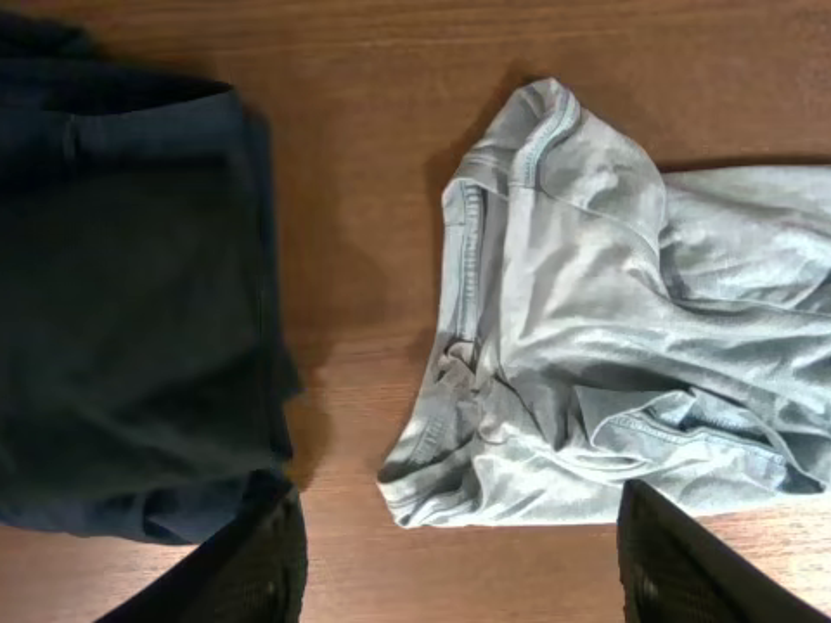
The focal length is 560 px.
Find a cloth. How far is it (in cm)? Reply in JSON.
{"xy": [104, 379], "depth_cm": 24.6}
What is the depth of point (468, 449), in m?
0.318
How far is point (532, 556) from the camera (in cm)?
33.8
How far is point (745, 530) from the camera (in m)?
0.331
